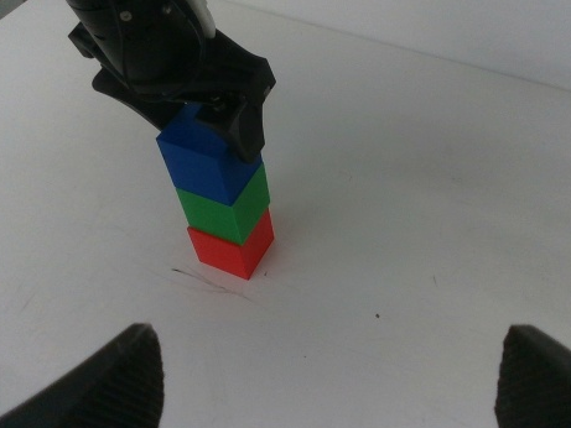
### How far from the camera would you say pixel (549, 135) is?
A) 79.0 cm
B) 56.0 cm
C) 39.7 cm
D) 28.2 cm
B

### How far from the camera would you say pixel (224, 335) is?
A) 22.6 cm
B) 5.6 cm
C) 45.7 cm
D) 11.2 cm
C

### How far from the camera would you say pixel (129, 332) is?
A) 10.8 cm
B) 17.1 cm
A

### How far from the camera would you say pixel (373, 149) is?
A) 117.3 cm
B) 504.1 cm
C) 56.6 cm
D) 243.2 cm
C

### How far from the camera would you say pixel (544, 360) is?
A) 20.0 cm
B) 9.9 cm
B

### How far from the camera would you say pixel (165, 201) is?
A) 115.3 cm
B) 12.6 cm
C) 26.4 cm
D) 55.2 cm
D

